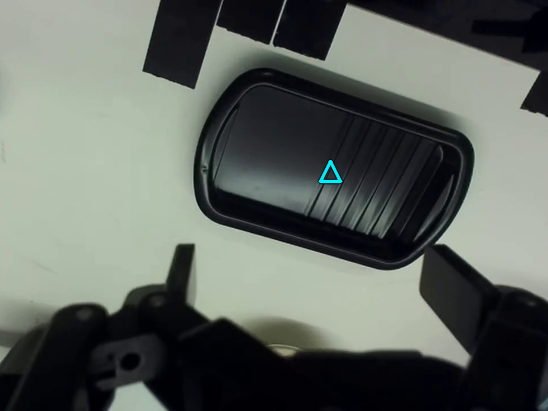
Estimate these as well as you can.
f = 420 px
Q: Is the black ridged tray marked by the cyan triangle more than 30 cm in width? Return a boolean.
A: false
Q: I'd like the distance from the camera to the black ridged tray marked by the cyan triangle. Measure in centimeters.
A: 41.7 cm
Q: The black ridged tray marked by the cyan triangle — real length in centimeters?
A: 26.0 cm
